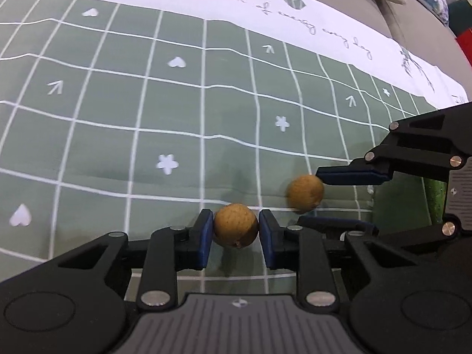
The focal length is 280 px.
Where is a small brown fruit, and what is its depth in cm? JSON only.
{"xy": [236, 227], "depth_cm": 14.1}
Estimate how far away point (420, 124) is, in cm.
15.4
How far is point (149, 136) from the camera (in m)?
0.191
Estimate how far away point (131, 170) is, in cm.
17.4
